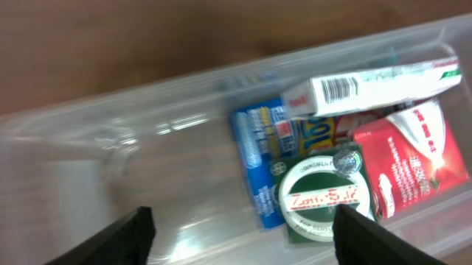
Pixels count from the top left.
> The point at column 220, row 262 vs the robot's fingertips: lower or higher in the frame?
The point at column 220, row 262 is lower in the frame.
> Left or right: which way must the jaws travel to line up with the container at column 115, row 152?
Pretty sure it's left.
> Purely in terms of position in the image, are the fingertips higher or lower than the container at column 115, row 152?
In the image, the fingertips appear lower than the container at column 115, row 152.
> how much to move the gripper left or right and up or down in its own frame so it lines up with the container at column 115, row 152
You'd move 10.4 cm left and 3.3 cm down.
